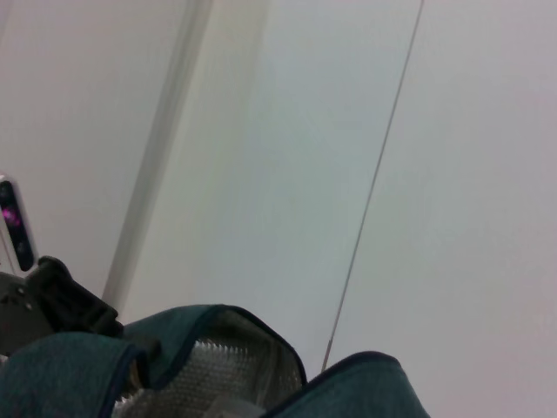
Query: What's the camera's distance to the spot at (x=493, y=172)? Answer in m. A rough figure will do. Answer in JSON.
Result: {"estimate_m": 0.51}
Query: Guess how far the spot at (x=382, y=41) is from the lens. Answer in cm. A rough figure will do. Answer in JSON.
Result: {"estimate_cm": 67}
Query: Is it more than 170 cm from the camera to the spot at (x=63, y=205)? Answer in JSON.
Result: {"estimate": false}
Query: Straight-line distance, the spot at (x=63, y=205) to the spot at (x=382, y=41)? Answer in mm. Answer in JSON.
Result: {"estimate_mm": 897}
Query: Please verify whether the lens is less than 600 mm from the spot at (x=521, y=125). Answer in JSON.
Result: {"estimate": true}
